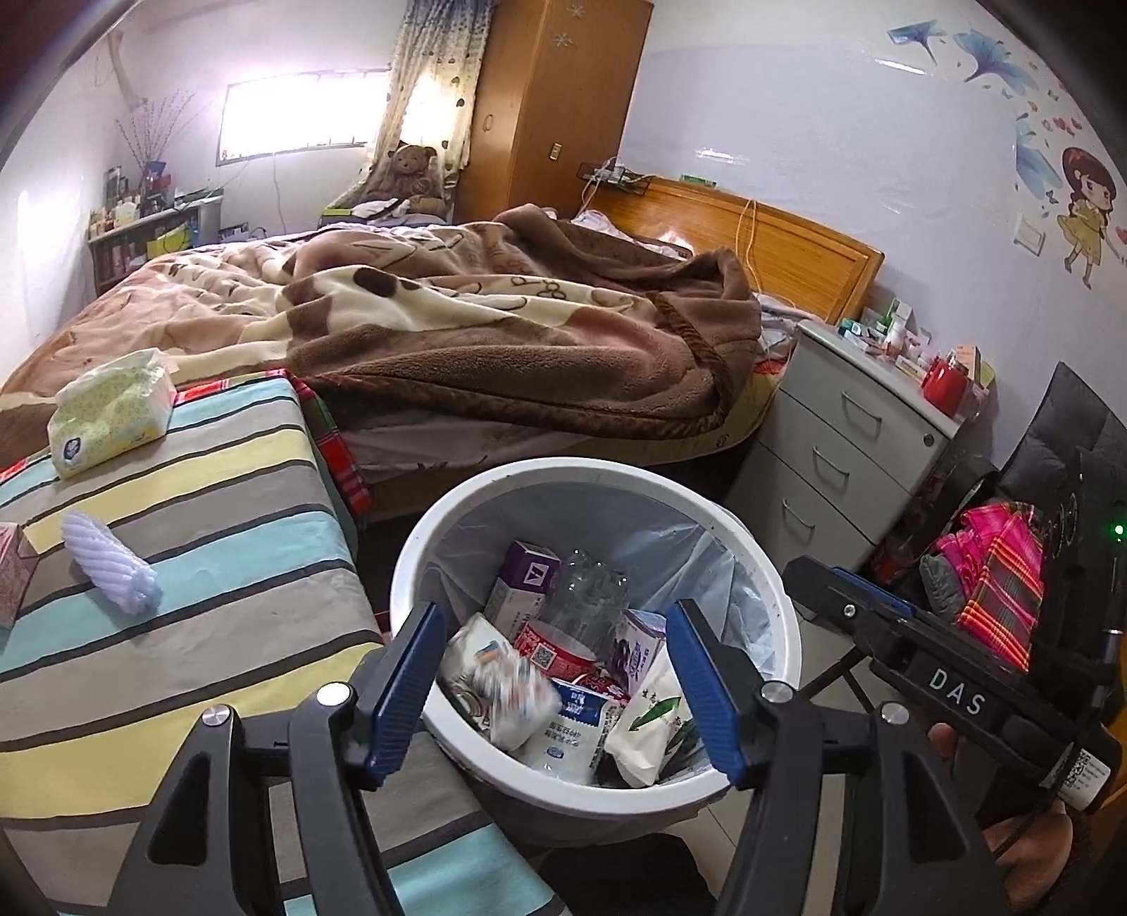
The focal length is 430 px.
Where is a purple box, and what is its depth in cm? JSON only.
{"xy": [522, 585], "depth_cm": 31.0}
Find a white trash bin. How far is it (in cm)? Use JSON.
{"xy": [776, 633], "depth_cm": 23.3}
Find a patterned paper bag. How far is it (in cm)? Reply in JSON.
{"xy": [503, 693], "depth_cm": 21.6}
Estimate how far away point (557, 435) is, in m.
0.573
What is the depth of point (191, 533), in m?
0.200
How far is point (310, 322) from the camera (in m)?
0.522
